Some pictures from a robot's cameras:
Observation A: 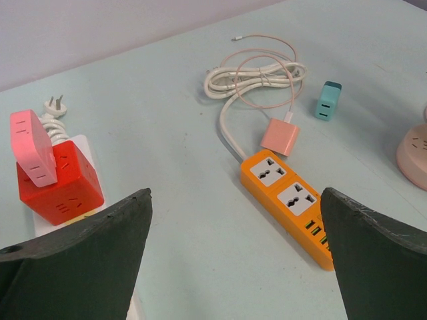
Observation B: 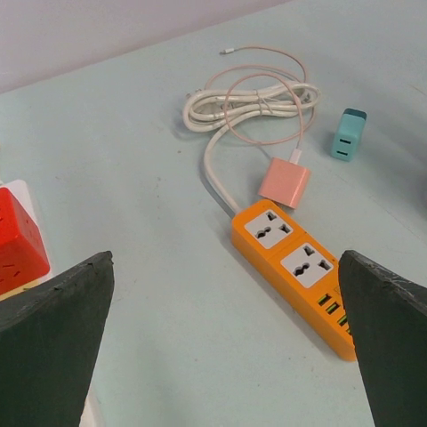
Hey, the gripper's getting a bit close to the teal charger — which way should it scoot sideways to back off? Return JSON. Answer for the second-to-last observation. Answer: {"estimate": "left"}
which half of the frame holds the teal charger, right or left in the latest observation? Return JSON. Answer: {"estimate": "right"}
